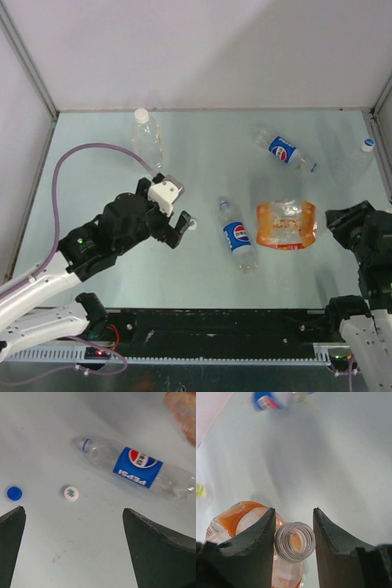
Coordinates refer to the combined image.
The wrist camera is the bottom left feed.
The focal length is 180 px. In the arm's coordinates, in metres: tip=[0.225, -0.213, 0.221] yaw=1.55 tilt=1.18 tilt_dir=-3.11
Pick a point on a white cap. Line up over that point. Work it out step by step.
White cap: at (71, 493)
Going straight down, the gripper lands at: (85, 529)
Gap right in the picture ≈ -0.028 m
Gap up in the picture ≈ 0.073 m
Picture right, in the arm's axes = (cos(yaw), sin(yaw)) = (cos(1.55), sin(1.55)) = (0.021, 1.000)
Picture up, in the arm's axes = (-sin(yaw), cos(yaw)) = (-1.000, 0.021)
Move = gap right · picture right + gap up · picture up = -0.028 · (0.021, 1.000) + 0.073 · (-1.000, 0.021) = (-0.074, -0.026) m
Goal = tip + move = (0.225, -0.213) + (-0.074, -0.026) = (0.151, -0.239) m
Distance to move = √((-0.074)² + (-0.026)²) = 0.078 m
Lined up before moving (within 0.02 m)? 0.078 ≥ 0.02, so no
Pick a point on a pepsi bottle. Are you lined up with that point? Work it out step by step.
Pepsi bottle: at (138, 467)
Going straight down, the gripper lands at: (85, 529)
Gap right in the picture ≈ 0.102 m
Gap up in the picture ≈ 0.107 m
Picture right, in the arm's axes = (cos(yaw), sin(yaw)) = (cos(1.55), sin(1.55)) = (0.021, 1.000)
Picture up, in the arm's axes = (-sin(yaw), cos(yaw)) = (-1.000, 0.021)
Move = gap right · picture right + gap up · picture up = 0.102 · (0.021, 1.000) + 0.107 · (-1.000, 0.021) = (-0.105, 0.104) m
Goal = tip + move = (0.225, -0.213) + (-0.105, 0.104) = (0.120, -0.109) m
Distance to move = √((-0.105)² + 0.104²) = 0.148 m
Lined up (within 0.02 m)? 0.148 ≥ 0.02, so no
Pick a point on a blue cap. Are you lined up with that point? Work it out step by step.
Blue cap: at (14, 493)
Going straight down, the gripper lands at: (85, 529)
Gap right in the picture ≈ -0.153 m
Gap up in the picture ≈ 0.078 m
Picture right, in the arm's axes = (cos(yaw), sin(yaw)) = (cos(1.55), sin(1.55)) = (0.021, 1.000)
Picture up, in the arm's axes = (-sin(yaw), cos(yaw)) = (-1.000, 0.021)
Move = gap right · picture right + gap up · picture up = -0.153 · (0.021, 1.000) + 0.078 · (-1.000, 0.021) = (-0.081, -0.151) m
Goal = tip + move = (0.225, -0.213) + (-0.081, -0.151) = (0.144, -0.364) m
Distance to move = √((-0.081)² + (-0.151)²) = 0.171 m
Lined up (within 0.02 m)? 0.171 ≥ 0.02, so no
